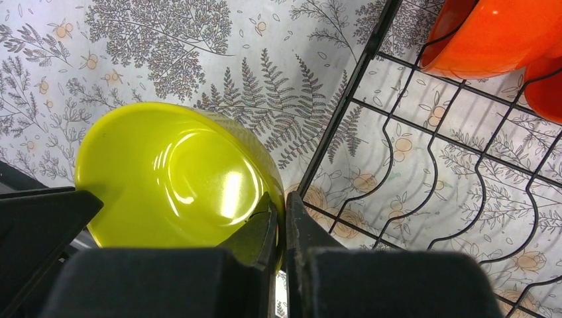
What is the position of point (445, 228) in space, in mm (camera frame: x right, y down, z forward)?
(133, 55, 234)

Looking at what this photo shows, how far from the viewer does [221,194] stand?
0.178 meters

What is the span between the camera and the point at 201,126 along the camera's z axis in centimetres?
16.3

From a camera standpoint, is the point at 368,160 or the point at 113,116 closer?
the point at 113,116

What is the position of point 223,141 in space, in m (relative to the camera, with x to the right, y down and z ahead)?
(-0.035, -0.012, 0.167)

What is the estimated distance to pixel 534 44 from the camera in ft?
0.430

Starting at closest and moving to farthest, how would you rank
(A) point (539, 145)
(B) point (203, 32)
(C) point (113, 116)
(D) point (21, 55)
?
(C) point (113, 116), (A) point (539, 145), (B) point (203, 32), (D) point (21, 55)

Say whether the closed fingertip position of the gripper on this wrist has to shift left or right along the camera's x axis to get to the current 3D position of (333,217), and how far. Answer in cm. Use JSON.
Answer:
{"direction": "right", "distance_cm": 4.5}

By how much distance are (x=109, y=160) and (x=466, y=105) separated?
0.248 metres

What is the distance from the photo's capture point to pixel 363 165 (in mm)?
242

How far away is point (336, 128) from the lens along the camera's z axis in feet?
0.771

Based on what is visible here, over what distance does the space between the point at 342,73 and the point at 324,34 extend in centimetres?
3.6

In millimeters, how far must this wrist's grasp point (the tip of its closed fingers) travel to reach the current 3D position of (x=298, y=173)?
107

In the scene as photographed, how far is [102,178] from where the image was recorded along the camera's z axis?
155 mm

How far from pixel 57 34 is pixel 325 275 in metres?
0.380

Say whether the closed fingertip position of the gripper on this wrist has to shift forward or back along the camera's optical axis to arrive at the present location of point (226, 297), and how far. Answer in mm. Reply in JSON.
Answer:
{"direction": "back", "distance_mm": 114}

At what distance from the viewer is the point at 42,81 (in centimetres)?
30.4

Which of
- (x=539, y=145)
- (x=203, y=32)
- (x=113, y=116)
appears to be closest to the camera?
(x=113, y=116)

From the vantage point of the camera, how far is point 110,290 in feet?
0.103

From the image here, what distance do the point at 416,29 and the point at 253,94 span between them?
0.141 metres

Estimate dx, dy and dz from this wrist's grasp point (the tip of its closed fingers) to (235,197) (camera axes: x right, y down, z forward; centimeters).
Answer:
(-2.9, 0.4, 2.8)

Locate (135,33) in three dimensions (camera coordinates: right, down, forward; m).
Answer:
(-0.143, -0.124, 0.273)

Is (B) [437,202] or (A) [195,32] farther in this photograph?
(A) [195,32]

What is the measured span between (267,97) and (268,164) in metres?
0.127

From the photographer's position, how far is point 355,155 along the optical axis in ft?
0.796

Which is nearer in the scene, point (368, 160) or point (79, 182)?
point (79, 182)
